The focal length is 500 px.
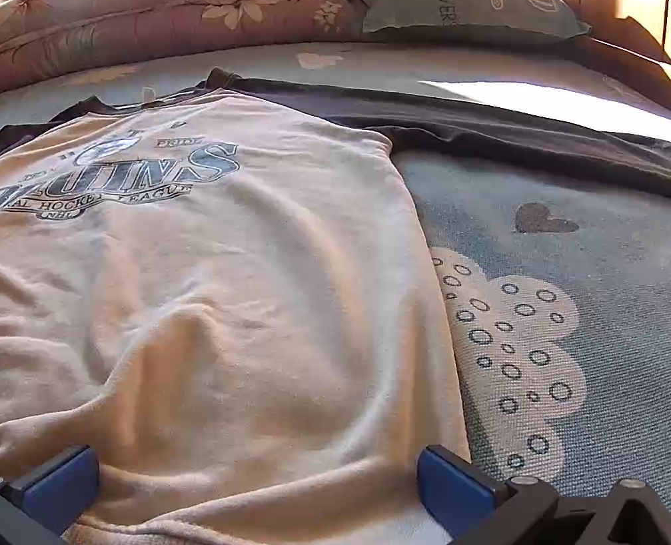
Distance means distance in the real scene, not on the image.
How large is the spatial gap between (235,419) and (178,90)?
537 millimetres

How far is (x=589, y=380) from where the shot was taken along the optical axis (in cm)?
17.4

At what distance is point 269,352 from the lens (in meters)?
0.180

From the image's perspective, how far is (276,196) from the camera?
27.9cm

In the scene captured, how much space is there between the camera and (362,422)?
156mm

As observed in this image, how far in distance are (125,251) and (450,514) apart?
20.2 centimetres

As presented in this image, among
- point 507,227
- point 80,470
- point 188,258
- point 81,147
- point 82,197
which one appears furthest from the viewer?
point 81,147

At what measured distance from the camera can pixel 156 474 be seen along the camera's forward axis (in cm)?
13.6

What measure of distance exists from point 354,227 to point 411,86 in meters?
0.371

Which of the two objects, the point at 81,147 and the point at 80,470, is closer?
the point at 80,470

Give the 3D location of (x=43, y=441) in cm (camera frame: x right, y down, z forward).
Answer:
(-9.4, 5.3, 13.4)

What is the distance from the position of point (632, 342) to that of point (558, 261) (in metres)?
0.062

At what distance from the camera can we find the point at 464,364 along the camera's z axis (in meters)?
0.182

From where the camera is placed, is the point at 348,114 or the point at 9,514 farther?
the point at 348,114

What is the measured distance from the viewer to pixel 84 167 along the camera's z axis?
337 mm

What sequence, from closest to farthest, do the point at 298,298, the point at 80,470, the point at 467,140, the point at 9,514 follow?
1. the point at 9,514
2. the point at 80,470
3. the point at 298,298
4. the point at 467,140

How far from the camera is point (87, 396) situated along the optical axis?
0.160 meters

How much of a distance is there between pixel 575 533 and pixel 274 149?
318mm

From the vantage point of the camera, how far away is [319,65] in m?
0.655

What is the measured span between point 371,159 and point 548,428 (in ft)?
0.683

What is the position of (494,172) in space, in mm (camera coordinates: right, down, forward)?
(110, -70, 326)

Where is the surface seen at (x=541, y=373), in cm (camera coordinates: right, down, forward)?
(8.1, 3.6, 17.8)

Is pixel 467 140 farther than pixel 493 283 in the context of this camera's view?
Yes
